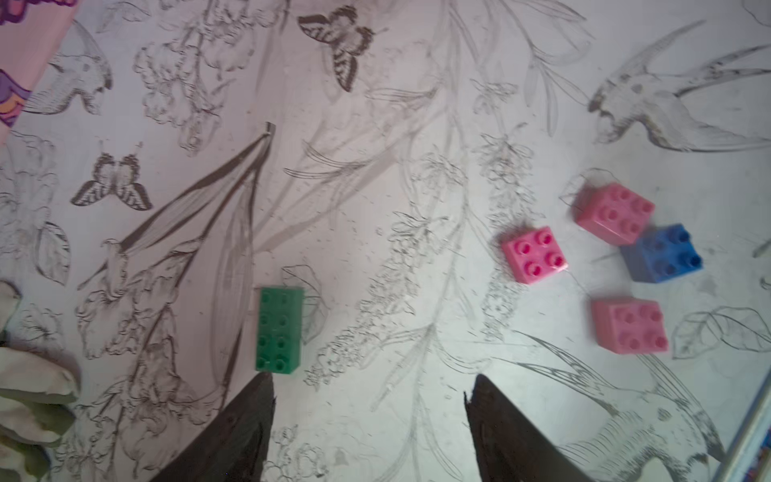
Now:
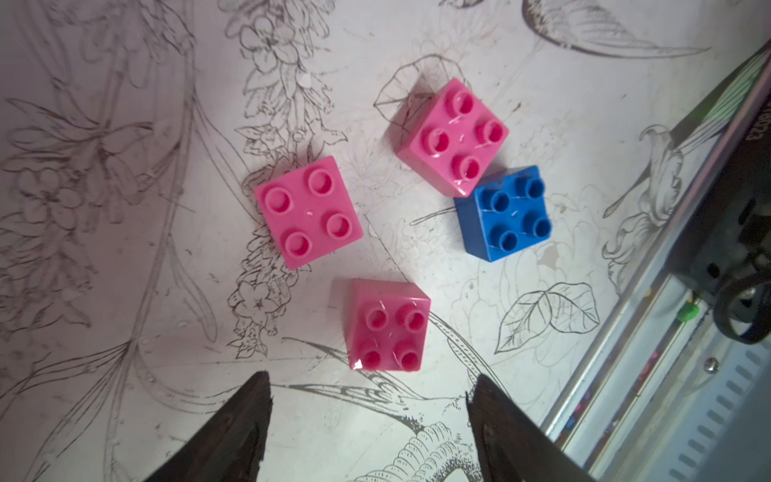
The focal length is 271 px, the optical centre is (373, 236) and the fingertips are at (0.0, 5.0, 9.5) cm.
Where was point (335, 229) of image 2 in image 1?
[553, 262]
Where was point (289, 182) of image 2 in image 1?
[528, 238]
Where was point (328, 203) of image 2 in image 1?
[548, 249]
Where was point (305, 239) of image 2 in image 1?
[538, 267]
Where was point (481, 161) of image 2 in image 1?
[640, 223]
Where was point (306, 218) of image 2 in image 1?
[538, 256]
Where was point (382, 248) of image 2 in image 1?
[572, 278]
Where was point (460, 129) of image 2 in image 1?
[623, 206]
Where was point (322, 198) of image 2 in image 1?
[546, 246]
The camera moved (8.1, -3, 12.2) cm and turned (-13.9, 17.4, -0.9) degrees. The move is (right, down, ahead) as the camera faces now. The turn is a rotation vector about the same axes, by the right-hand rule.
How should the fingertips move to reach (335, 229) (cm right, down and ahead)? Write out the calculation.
Same point in image 1: (553, 262)
Lens distortion: small
Corrected for the turn = (553, 262) rotated by (13.9, -17.4, 0.9) degrees = (452, 198)
Disparity in x = 452 − 335 = 117 px
Pixels from centre = 452 − 373 = 79 px
Depth = (focal length × move right − pixels from centre × move ahead) ÷ disparity = (271 × 8.1 − 79 × 12.2) ÷ 117 = (2195.1 − 963.8) ÷ 117 = 1231.3 ÷ 117 = 10.5 cm
Right of the camera = (x − centre x) × depth ÷ focal length = (335 − 373) × 10.5 ÷ 271 = -1.5 cm
Down from the camera = (y − centre y) × depth ÷ focal length = (229 − 236) × 10.5 ÷ 271 = -0.3 cm
From the fingertips = (right, down, depth) − fingertips = (-1.5, -0.3, 10.5) − (0.0, 5.0, 9.5) = (-1.5, -5.3, 1.0) cm
Between the fingers? no
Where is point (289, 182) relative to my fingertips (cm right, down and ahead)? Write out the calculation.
Same point in image 1: (528, 238)
Lens distortion: small
Corrected for the turn = (528, 238) rotated by (13.9, -17.4, 0.9) degrees = (435, 176)
Disparity in x = 435 − 289 = 146 px
Pixels from centre = 435 − 373 = 62 px
Depth = (focal length × move right − pixels from centre × move ahead) ÷ disparity = (271 × 8.1 − 62 × 12.2) ÷ 146 = (2195.1 − 756.4) ÷ 146 = 1438.7 ÷ 146 = 9.9 cm
Right of the camera ≈ -3.0 cm
Down from the camera ≈ -1.8 cm
From the fingertips = (right, down, depth) − fingertips = (-3.0, -1.8, 9.9) − (0.0, 5.0, 9.5) = (-3.0, -6.8, 0.4) cm
Between the fingers? no
